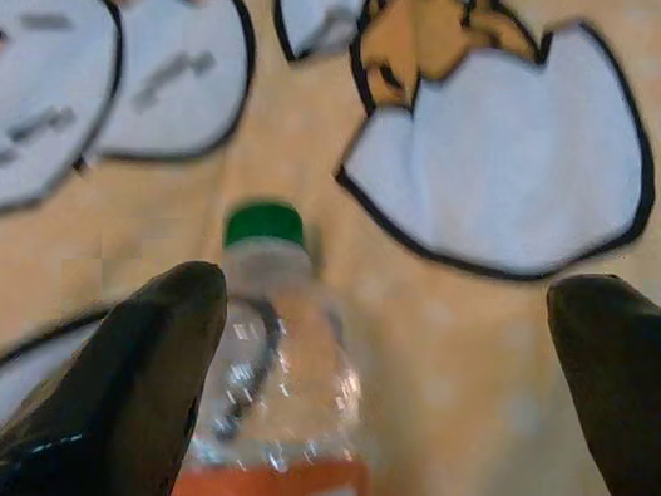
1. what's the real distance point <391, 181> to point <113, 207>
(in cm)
Around 10.9 cm.
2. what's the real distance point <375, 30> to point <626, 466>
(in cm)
Around 20.6 cm.
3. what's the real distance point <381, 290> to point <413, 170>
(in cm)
Around 5.1 cm.
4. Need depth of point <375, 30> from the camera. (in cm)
The camera is 23.1 cm from point <375, 30>.
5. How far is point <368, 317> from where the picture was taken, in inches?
Somewhere near 6.3 in.
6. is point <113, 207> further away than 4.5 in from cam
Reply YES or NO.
YES
